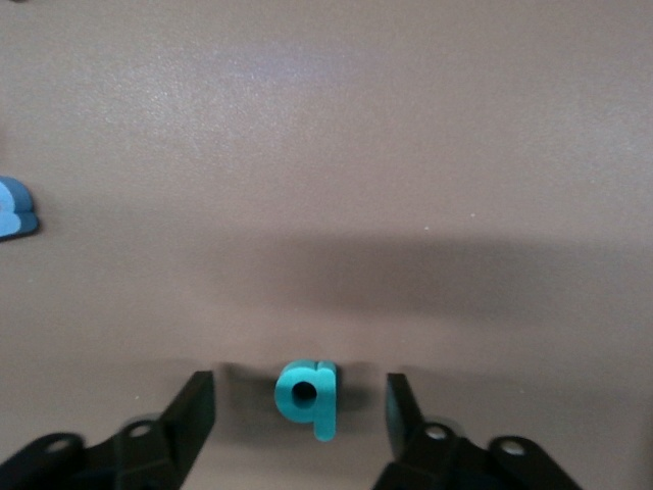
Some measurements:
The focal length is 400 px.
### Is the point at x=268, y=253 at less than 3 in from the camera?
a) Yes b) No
b) No

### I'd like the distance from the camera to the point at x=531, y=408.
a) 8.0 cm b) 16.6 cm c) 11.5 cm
b) 16.6 cm

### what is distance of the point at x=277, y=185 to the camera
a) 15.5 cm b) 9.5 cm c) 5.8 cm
a) 15.5 cm

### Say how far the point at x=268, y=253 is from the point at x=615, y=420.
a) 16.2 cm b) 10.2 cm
a) 16.2 cm

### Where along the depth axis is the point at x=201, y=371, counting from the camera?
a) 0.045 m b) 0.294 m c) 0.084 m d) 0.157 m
d) 0.157 m

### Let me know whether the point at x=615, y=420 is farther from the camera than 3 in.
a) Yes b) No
a) Yes

